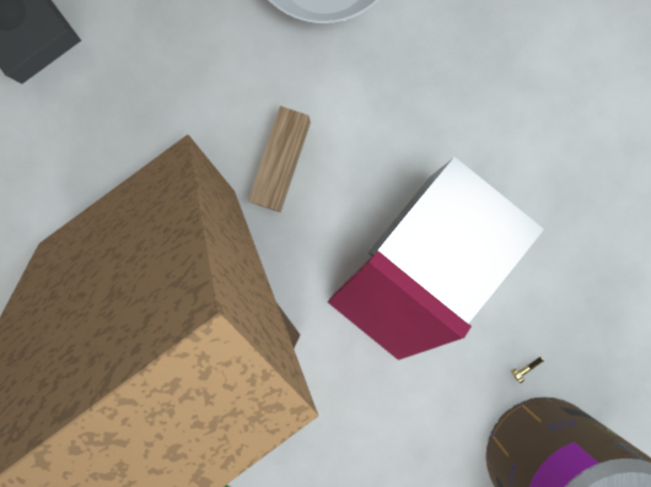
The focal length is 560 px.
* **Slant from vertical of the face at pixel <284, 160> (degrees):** 90
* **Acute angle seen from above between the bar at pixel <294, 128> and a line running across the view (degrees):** 72
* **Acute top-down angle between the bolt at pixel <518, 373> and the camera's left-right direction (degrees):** 34
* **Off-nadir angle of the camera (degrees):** 2
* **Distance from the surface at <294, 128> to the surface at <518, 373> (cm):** 20.4
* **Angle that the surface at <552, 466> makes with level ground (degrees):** 90
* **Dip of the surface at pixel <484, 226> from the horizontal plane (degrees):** 0
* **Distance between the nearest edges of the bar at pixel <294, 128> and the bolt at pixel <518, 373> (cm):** 17.5
